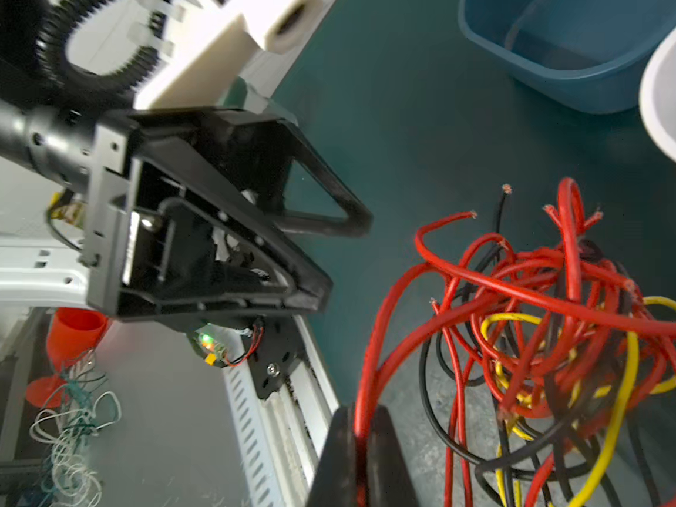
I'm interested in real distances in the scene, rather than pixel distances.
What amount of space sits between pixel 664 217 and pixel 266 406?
0.367 meters

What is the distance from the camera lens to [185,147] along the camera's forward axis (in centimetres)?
14.7

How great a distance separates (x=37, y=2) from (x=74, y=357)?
0.794 metres

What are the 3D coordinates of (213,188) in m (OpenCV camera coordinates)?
(-0.044, -0.023, 0.144)

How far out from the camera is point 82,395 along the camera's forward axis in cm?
72.7

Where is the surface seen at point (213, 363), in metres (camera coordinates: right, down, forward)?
(-0.140, 0.114, 0.480)

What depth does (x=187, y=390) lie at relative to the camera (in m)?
0.538

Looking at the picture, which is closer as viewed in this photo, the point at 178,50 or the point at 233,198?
the point at 233,198

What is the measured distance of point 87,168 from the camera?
0.187 m

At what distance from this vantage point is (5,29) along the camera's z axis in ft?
0.513

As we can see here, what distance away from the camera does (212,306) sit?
16.2cm

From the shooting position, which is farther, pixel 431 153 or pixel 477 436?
pixel 431 153

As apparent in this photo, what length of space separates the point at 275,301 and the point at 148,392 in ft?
1.762

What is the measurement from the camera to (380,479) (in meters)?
0.075

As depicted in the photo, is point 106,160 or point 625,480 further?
point 625,480

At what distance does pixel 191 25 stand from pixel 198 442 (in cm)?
44.2

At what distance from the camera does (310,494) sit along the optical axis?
0.073 metres
